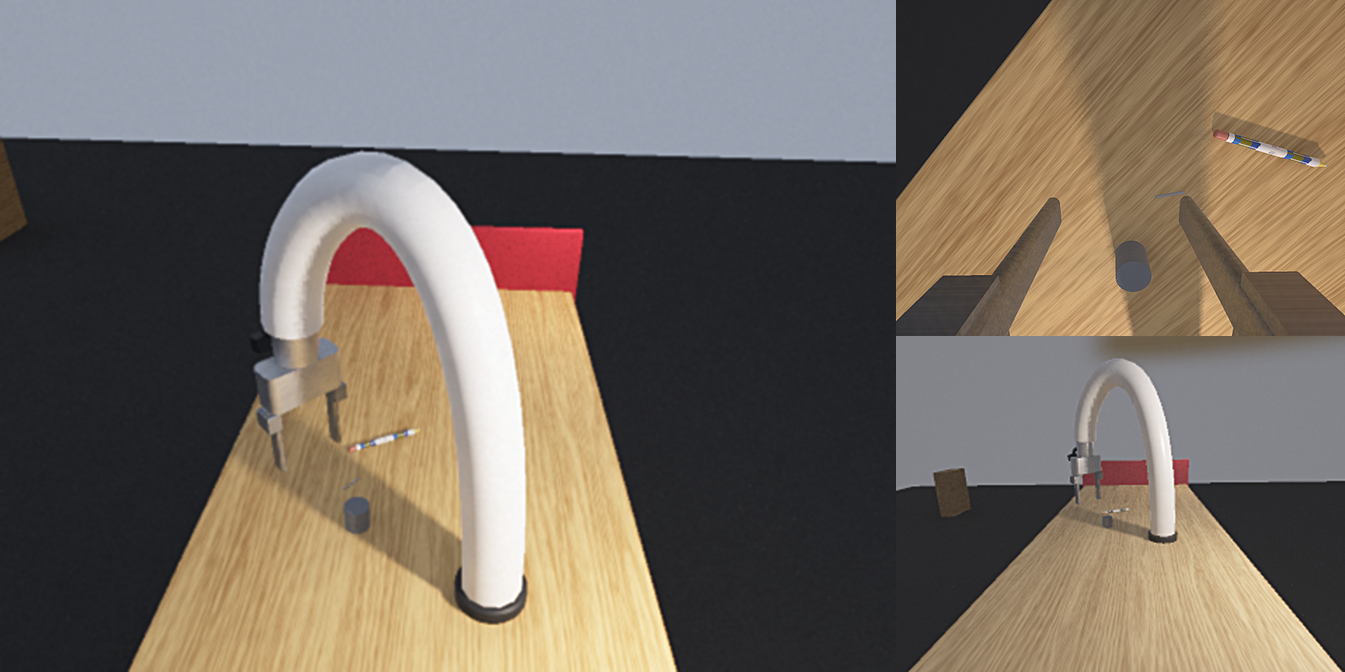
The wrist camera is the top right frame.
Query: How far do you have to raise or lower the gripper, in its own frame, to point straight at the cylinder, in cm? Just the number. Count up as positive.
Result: -7.9
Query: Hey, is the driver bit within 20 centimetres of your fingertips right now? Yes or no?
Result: Yes
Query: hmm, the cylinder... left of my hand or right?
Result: right
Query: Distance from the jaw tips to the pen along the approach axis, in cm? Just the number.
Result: 7.2
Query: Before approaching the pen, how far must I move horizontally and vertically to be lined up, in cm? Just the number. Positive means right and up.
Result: [14.2, 2.9]
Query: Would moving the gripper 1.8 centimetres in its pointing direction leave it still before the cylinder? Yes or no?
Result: Yes
